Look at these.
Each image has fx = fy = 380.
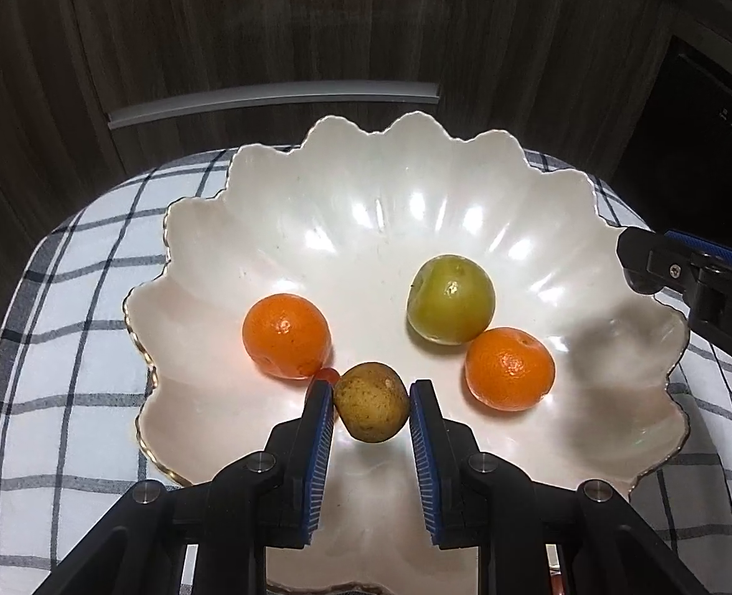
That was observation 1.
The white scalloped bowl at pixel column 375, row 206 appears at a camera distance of 0.26m.
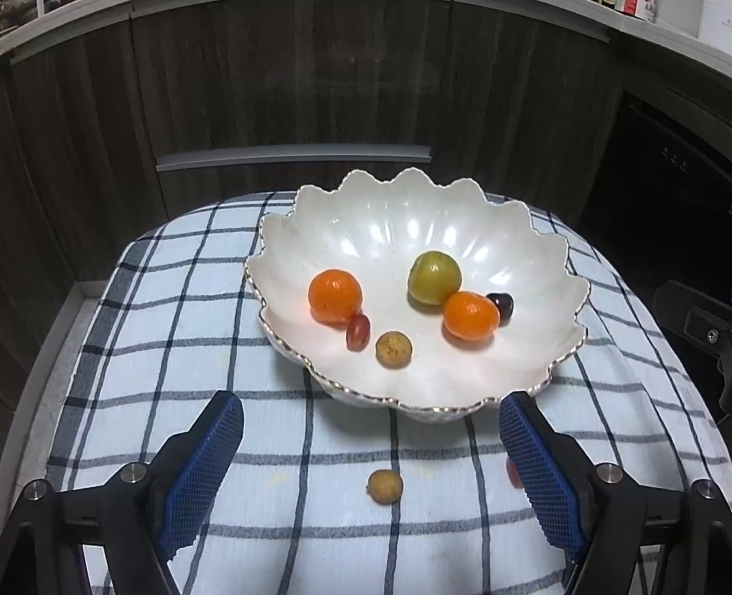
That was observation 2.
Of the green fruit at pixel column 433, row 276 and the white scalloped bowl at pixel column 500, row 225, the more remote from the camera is the white scalloped bowl.
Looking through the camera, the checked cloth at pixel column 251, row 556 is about 0.19m away.
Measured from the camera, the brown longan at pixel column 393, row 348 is 0.28m away.
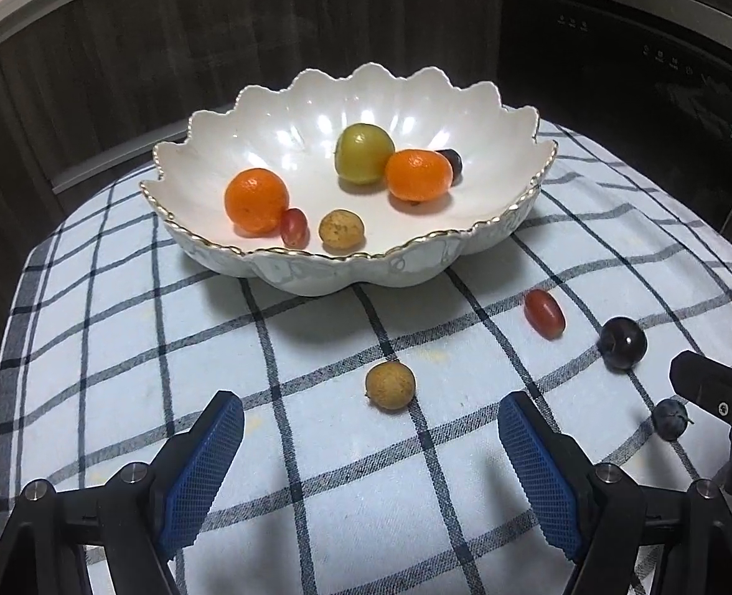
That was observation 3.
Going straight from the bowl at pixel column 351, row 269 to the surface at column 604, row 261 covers 0.18m.
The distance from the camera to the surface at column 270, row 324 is 0.21m.
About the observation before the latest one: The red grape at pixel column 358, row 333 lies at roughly 0.30m from the camera.
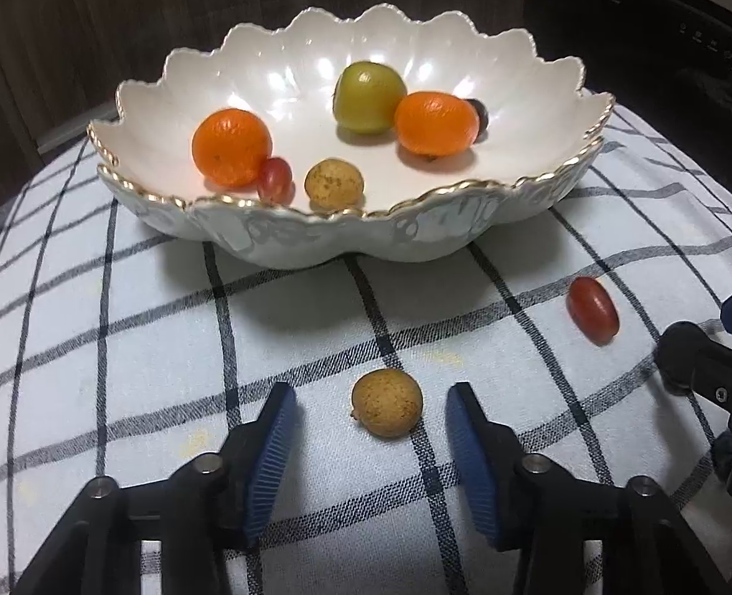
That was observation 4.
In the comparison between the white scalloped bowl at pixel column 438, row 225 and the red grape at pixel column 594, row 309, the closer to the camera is the white scalloped bowl.
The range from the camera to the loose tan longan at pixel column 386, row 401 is 0.11m.
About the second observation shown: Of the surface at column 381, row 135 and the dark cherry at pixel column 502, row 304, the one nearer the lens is the dark cherry at pixel column 502, row 304.
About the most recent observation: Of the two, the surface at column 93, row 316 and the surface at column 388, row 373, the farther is the surface at column 93, row 316.
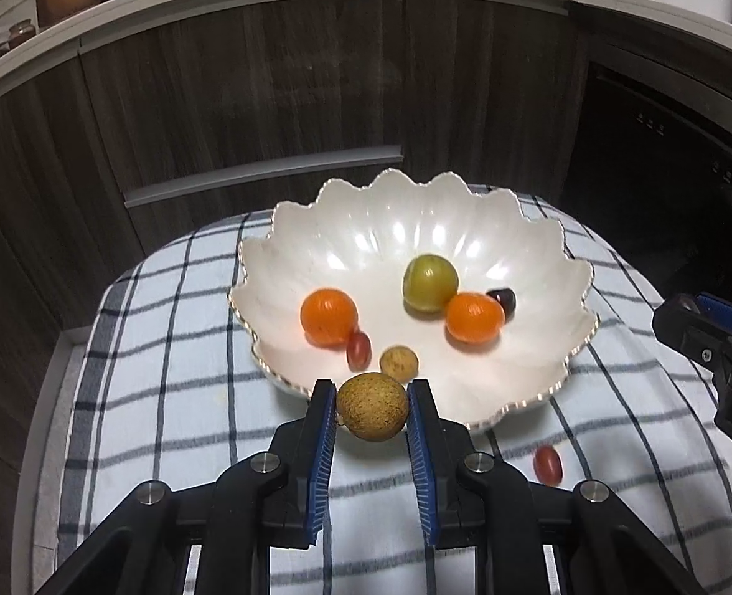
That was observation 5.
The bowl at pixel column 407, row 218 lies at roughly 0.38m from the camera.
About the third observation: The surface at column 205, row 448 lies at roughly 0.08m from the camera.
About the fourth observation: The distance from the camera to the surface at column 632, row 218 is 0.18m.
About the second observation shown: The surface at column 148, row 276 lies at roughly 0.35m from the camera.
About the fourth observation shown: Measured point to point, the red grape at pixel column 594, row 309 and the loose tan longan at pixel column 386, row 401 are 0.09m apart.
